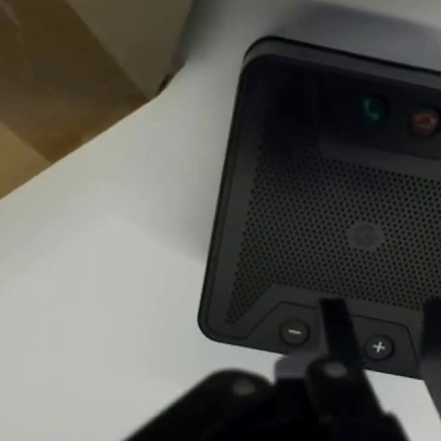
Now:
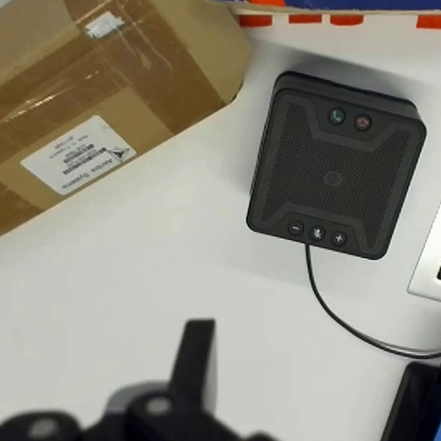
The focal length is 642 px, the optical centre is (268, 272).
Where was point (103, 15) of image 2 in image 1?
out of view
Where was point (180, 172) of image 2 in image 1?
[88, 228]
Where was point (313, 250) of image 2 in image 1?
hidden
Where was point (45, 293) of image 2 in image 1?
out of view
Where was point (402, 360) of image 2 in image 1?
out of view
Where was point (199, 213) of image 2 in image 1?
[126, 294]
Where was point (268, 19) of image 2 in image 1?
out of view
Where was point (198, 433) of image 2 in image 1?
on the gripper
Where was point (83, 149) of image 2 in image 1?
out of view
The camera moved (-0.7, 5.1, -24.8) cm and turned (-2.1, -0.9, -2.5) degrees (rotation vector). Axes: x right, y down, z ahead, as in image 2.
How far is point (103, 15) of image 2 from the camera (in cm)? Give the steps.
Same point in image 1: out of view, so can't triangulate
Depth ≈ 41.5 cm
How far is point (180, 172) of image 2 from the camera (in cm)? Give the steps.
Same point in image 1: (88, 228)
Lens distortion: small
Without the rotation = (88, 228) rotated by (2.1, 0.9, 2.5) degrees = (101, 197)
Disparity in x = 101 - 180 = -79 px
Pixels from centre = 101 - 268 = -167 px
Depth = (focal length · move right - pixels from centre · move ahead) / disparity = (642 · (-0.7) - (-167) · (-24.8)) / (-79) = (-449.4 - 4141.6) / (-79) = -4591 / (-79) = 58.1 cm
